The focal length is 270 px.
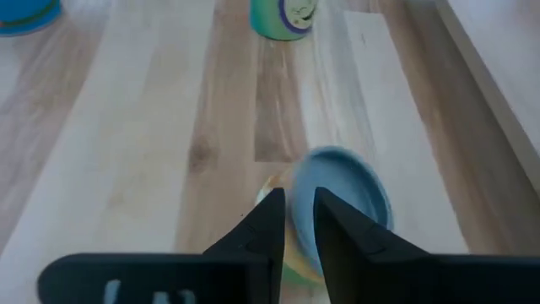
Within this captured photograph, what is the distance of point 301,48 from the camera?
0.800 feet

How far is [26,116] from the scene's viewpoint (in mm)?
187

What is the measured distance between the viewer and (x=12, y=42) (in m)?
0.223

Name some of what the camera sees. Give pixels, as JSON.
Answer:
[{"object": "tilted can", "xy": [346, 193]}]

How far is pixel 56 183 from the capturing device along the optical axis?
16.5 centimetres

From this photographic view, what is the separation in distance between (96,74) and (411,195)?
250 millimetres

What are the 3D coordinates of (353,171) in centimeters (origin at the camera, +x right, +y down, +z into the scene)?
(3.8, 0.9, 13.3)

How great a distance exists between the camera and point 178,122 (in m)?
0.194

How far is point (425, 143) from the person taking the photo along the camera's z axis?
200 millimetres

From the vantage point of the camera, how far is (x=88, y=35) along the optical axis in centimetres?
23.4

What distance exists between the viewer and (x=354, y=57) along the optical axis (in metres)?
0.243

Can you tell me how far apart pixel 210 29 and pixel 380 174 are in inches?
7.64

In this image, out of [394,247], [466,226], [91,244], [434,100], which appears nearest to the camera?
[394,247]

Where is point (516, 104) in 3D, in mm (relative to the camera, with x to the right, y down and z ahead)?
(152, -31, 168)

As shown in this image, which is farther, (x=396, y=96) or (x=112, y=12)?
(x=112, y=12)

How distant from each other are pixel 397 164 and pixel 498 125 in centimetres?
7.5

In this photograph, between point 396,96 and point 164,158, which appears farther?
point 396,96

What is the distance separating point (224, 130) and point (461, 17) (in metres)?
0.205
